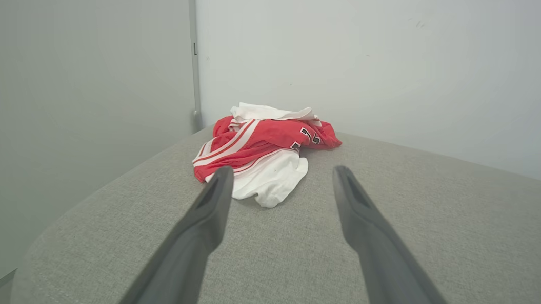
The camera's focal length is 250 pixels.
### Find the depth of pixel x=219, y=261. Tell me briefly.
Somewhere near 0.244 meters.

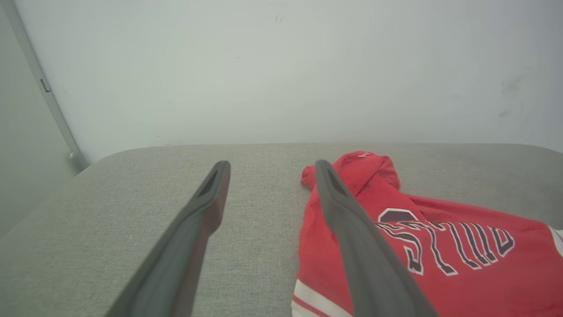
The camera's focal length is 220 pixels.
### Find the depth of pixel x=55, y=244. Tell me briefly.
Somewhere near 0.241 meters.

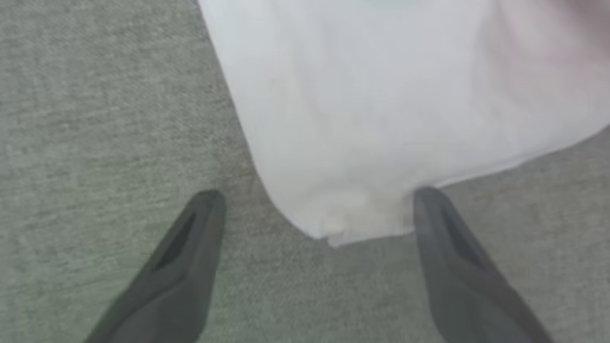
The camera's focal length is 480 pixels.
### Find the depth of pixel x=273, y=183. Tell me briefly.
Somewhere near 0.109 meters.

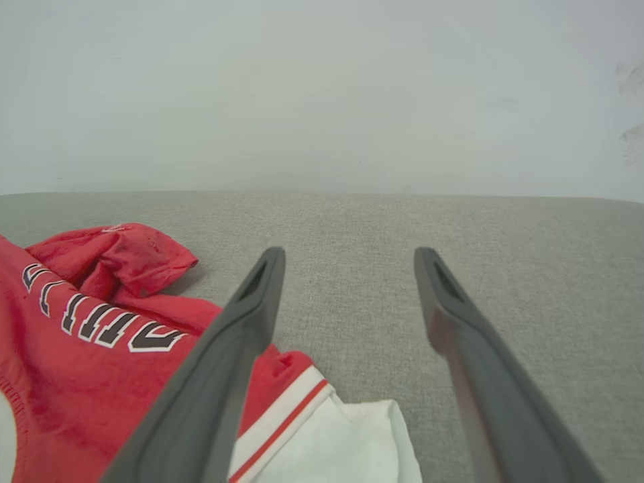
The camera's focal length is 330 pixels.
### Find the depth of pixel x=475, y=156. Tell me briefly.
Somewhere near 0.529 meters.

